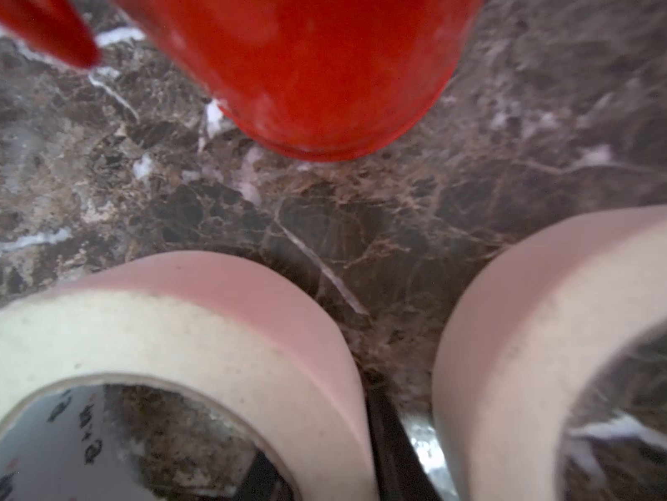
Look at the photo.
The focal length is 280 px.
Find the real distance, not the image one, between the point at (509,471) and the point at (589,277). 45 millimetres.
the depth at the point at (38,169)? 112 millimetres.
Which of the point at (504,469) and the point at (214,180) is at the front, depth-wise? The point at (504,469).
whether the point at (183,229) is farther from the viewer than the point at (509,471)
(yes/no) Yes.
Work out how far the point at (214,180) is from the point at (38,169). 77 millimetres.
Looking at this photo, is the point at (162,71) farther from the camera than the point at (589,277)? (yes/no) Yes.
